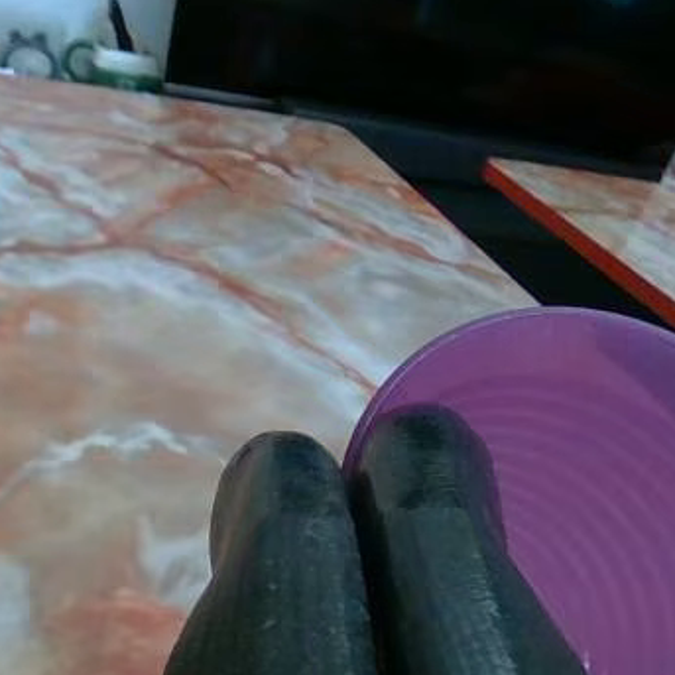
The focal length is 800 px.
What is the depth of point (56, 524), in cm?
28.7
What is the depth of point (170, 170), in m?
0.608
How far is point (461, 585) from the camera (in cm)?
6.7
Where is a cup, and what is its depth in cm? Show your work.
Location: (91, 63)
Opposite edges: (63, 56), (159, 76)
Apparent span = sqrt((159 - 63)^2 + (76 - 56)^2) = 98 px
Physical span ≈ 14.6 cm
Depth = focal length * physical span / apparent span = 800 * 14.6 / 98 = 119.2 cm
